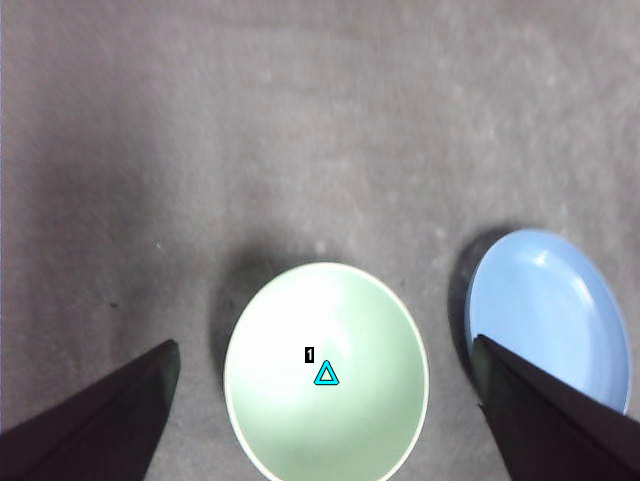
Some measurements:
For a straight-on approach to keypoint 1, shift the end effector 0.00 m left and 0.14 m down.
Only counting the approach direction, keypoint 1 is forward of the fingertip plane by 0.17 m.
